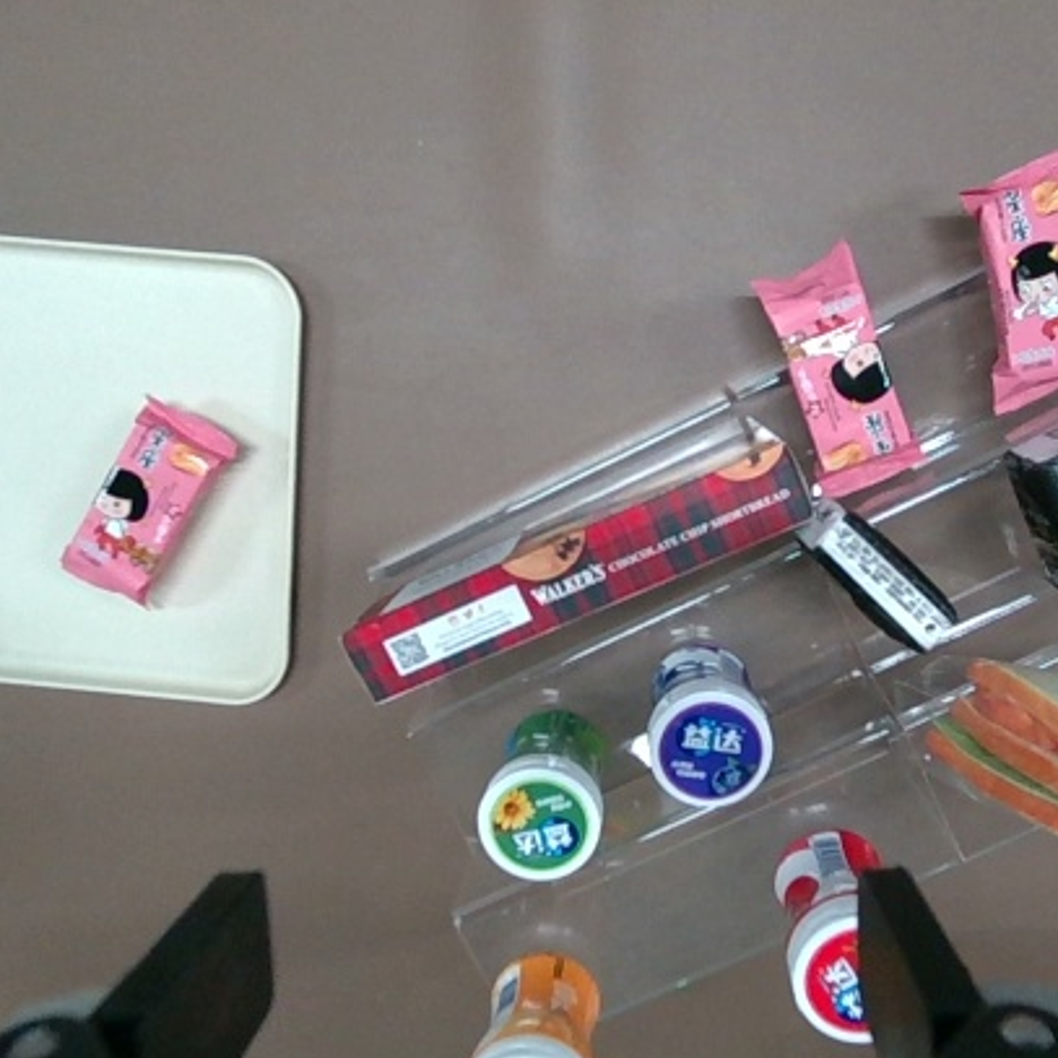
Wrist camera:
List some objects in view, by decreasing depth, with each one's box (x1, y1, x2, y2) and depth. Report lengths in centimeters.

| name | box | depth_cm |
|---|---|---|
| pink snack packet | [60, 398, 239, 603] | 56.3 |
| pink snack packet | [751, 242, 923, 497] | 51.0 |
| red plaid cookie box | [343, 437, 811, 702] | 49.4 |

